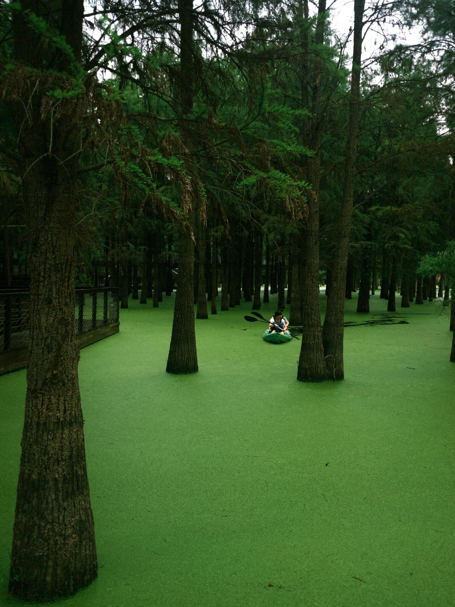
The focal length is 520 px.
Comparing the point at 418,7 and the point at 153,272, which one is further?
the point at 153,272

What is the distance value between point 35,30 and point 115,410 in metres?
4.90

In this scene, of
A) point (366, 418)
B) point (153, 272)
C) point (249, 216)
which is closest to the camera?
point (249, 216)

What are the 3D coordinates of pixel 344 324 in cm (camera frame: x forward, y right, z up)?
(1727, 392, -71)

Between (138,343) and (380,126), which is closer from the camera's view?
(380,126)

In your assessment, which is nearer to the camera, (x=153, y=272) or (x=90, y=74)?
(x=90, y=74)

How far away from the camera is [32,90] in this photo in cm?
199

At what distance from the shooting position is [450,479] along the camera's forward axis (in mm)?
4377

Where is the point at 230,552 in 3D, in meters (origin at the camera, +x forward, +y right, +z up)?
(3.18, 0.02, -1.54)

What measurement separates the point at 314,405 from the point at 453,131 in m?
6.21

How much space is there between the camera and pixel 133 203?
67.9 feet

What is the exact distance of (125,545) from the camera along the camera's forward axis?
10.7 ft

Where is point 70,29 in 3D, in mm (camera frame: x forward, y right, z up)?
(2879, -858, 1495)

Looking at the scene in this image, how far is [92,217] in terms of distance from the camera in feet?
24.4

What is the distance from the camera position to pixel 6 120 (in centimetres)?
717

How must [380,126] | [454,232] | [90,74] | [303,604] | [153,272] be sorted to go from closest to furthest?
1. [90,74]
2. [303,604]
3. [380,126]
4. [454,232]
5. [153,272]

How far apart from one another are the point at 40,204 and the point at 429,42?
10.4 meters

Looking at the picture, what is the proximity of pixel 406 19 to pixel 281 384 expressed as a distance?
6090mm

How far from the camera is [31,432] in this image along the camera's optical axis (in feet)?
9.00

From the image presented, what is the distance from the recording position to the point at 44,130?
2.62 metres

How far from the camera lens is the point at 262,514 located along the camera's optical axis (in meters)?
3.71

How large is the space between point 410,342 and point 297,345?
2.96 meters

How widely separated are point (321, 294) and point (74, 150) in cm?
3834
